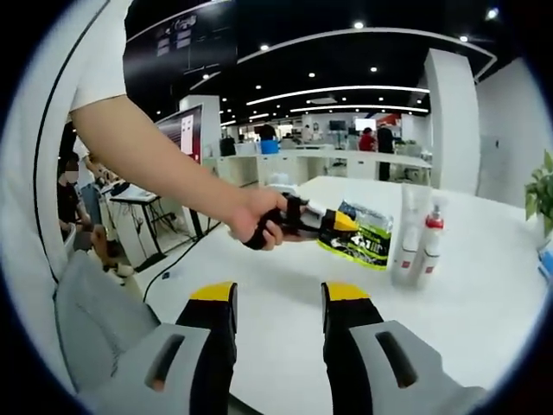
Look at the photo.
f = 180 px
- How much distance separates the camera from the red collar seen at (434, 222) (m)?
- 0.226 meters.
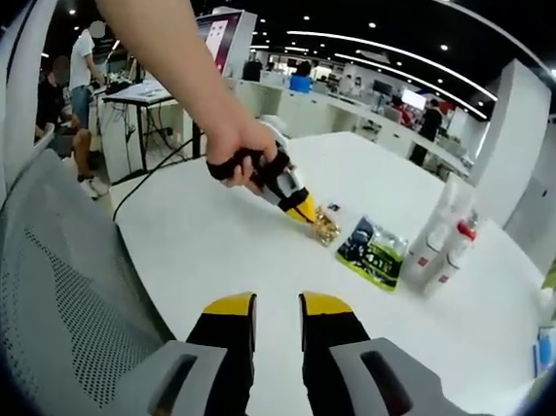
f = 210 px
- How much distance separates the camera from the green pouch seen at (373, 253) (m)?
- 0.332 meters.
